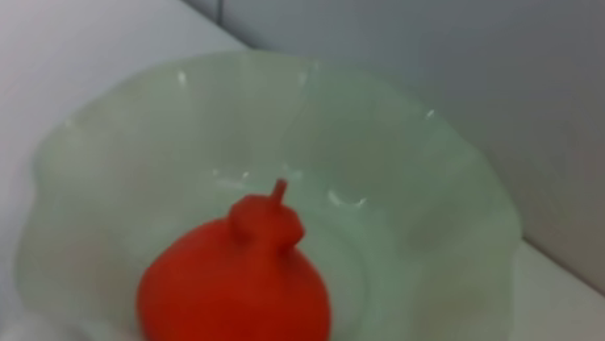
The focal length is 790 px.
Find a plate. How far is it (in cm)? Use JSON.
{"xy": [416, 244], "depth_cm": 41.9}
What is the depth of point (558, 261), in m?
0.457
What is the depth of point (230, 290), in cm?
31.3
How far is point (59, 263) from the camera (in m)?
0.325
